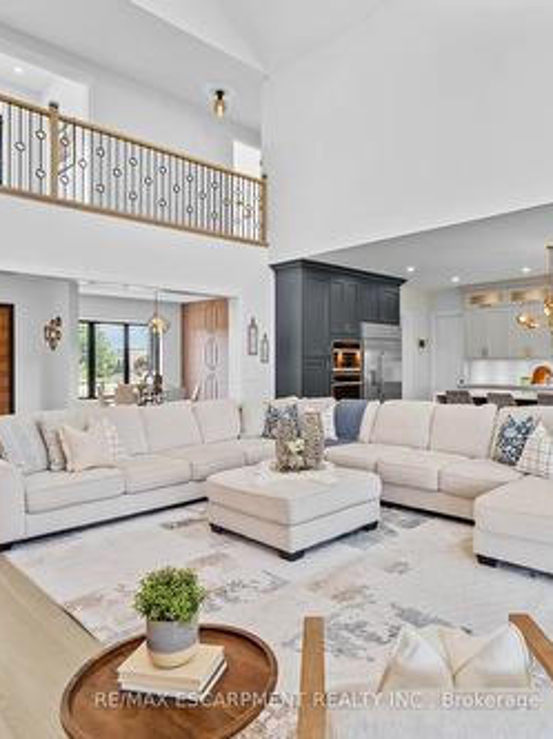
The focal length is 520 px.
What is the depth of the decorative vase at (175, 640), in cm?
139.6
